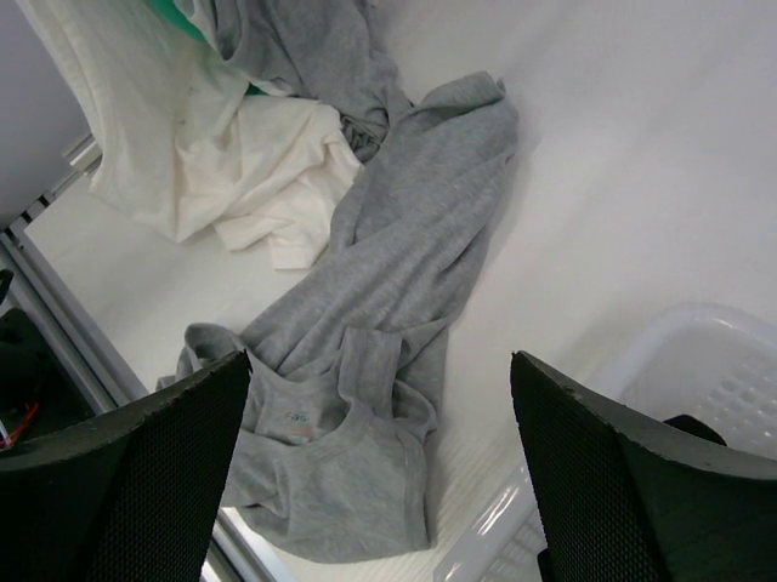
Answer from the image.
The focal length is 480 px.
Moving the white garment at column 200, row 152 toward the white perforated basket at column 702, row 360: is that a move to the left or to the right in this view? right
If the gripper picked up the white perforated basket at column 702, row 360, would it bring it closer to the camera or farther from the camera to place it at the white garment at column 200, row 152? farther
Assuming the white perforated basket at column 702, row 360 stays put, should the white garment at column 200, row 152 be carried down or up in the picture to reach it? down
